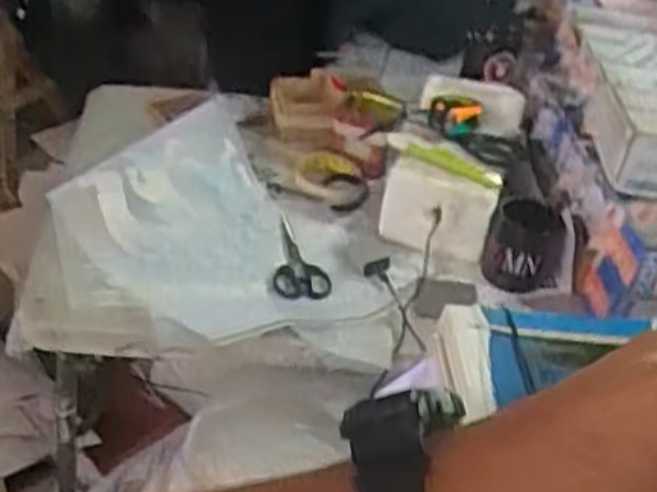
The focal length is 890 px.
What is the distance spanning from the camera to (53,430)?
3.830 feet

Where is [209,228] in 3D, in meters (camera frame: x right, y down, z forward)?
(-0.165, -0.024, 1.232)

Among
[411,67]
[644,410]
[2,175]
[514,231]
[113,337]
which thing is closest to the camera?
[644,410]

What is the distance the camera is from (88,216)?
1177 millimetres

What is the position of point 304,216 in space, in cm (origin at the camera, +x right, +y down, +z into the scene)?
(-3.3, -4.2, 126.0)

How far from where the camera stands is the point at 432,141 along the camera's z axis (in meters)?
1.19

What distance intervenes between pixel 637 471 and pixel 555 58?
1.18 metres

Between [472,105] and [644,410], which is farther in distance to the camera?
[472,105]

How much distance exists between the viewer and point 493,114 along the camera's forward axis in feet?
4.01

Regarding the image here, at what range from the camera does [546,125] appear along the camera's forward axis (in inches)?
50.84

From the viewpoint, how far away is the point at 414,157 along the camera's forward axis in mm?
1167

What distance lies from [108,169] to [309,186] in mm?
284

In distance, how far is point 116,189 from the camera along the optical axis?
4.056 ft

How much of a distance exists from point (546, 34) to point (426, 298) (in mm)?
533

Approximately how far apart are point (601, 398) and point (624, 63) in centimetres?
108.9

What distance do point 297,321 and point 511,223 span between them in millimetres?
306

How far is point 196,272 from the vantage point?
3.796ft

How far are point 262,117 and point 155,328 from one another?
0.48 m

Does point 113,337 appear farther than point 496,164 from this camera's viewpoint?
No

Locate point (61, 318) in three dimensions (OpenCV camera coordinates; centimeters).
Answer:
(-30.4, 8.2, 100.6)

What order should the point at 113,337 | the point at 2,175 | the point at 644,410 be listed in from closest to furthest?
the point at 644,410, the point at 113,337, the point at 2,175

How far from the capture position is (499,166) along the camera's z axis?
1.23 metres

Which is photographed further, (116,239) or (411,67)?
(411,67)
